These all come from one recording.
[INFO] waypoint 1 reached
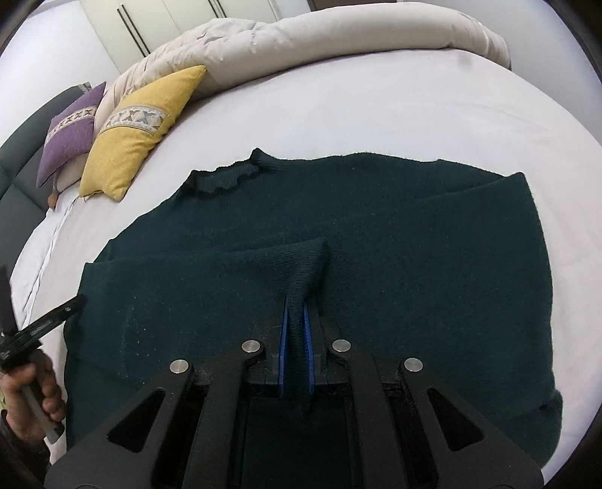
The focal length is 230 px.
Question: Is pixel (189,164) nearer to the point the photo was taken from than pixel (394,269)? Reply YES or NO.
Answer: NO

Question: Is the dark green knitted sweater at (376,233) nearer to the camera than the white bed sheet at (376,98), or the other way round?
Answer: Between the white bed sheet at (376,98) and the dark green knitted sweater at (376,233), the one closer to the camera is the dark green knitted sweater.

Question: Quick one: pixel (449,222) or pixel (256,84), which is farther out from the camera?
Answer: Ranking pixel (256,84) and pixel (449,222) by depth, the farther comes out as pixel (256,84).

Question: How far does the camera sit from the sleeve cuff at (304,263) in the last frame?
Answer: Relative to the camera, the sleeve cuff at (304,263) in the last frame sits at a depth of 12.9 centimeters.

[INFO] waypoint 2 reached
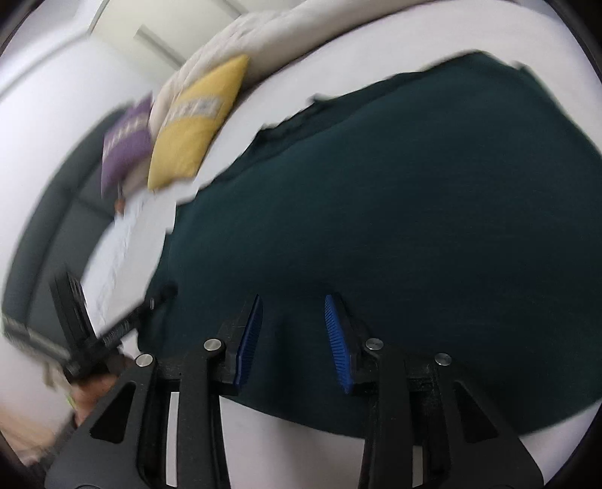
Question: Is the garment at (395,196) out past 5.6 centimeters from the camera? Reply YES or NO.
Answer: YES

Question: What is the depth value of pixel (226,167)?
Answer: From where the picture was taken, pixel (226,167) is about 28.2 centimeters away.

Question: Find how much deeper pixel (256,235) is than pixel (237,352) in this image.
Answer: From the viewpoint, pixel (256,235) is farther than pixel (237,352) by approximately 10.2 centimeters.

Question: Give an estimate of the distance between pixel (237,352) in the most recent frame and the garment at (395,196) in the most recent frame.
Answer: Pixel (237,352) in the most recent frame and the garment at (395,196) in the most recent frame sit about 10.9 centimeters from each other.

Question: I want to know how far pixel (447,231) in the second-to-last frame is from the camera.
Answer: From the lens, pixel (447,231) in the second-to-last frame is about 12.0 centimeters away.

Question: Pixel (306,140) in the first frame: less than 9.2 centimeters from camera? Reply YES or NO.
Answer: NO

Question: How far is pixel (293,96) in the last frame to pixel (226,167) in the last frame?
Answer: The estimated distance from pixel (226,167) in the last frame to pixel (293,96) in the last frame is 14.0 centimeters.

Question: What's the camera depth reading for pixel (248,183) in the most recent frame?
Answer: Pixel (248,183) in the most recent frame sits 21.8 centimeters from the camera.

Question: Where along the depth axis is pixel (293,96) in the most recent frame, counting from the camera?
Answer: The picture puts pixel (293,96) in the most recent frame at a depth of 28.6 centimeters.

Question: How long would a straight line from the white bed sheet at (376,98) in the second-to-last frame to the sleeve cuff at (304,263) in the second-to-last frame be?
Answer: The distance of the white bed sheet at (376,98) in the second-to-last frame from the sleeve cuff at (304,263) in the second-to-last frame is about 23.5 centimeters.

